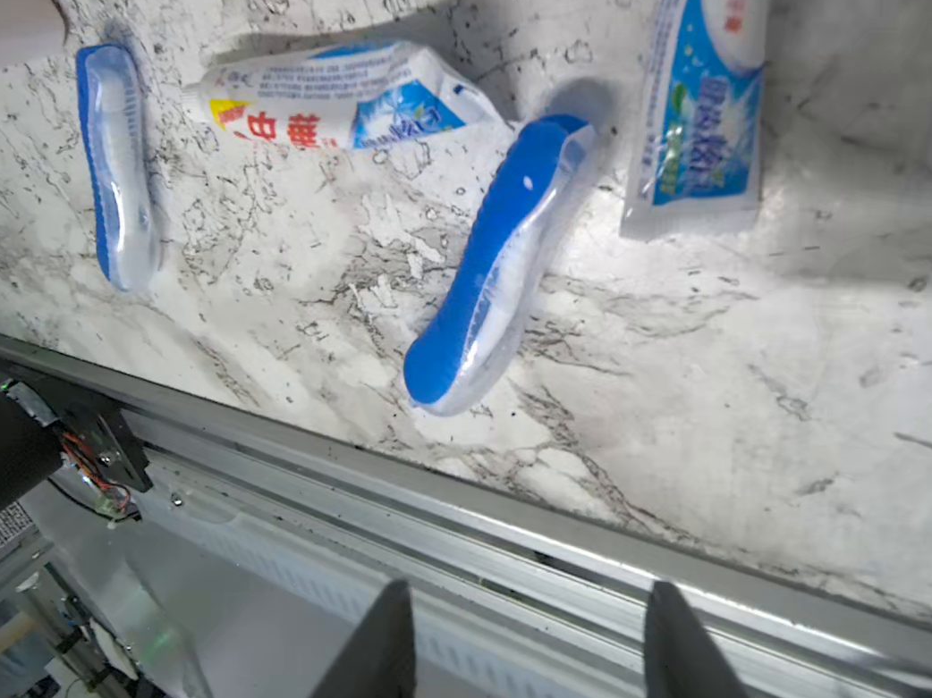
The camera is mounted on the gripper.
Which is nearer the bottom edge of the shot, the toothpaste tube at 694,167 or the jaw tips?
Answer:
the jaw tips
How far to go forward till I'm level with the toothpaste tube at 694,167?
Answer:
4.5 cm
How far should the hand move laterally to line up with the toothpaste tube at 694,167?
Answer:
right by 2.9 cm
